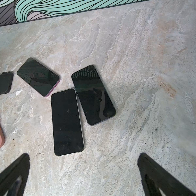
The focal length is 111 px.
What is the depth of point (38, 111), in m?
0.304
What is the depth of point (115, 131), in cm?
24.4
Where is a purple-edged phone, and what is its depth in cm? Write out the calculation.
Position in the image: (38, 76)
Edges: (30, 85), (46, 67)
Apparent span = √((46 − 30)² + (85 − 67)²) = 24 px
Real span ≈ 7.1 cm
Distance = focal length × real span ÷ apparent span = 111 × 7.1 ÷ 24 = 32.8 cm
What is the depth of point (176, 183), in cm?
6.3
